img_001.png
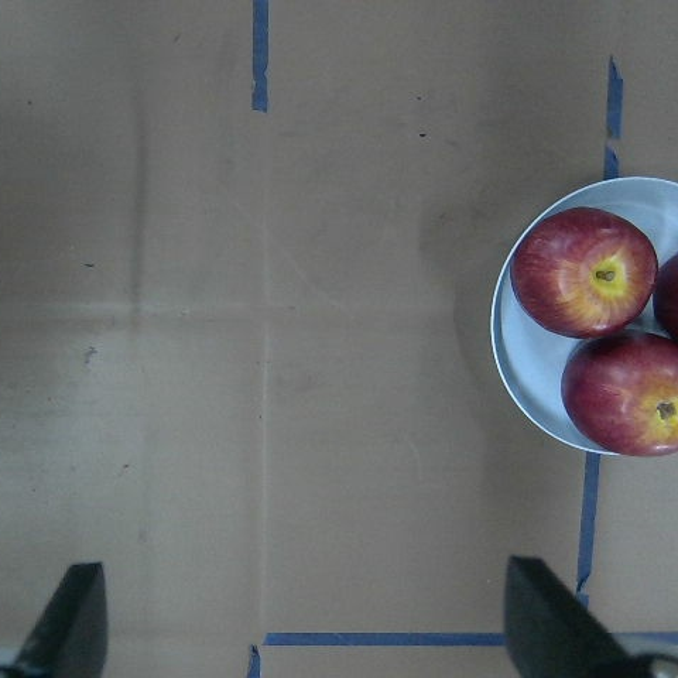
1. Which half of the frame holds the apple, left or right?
Right
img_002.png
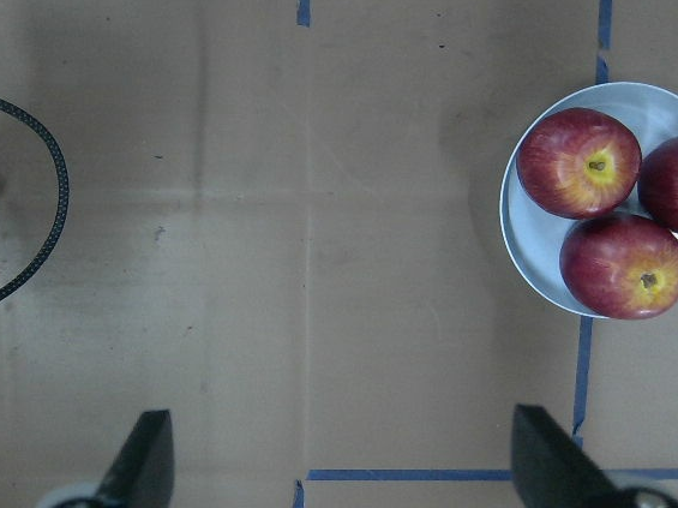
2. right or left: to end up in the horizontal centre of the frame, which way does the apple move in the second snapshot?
Left
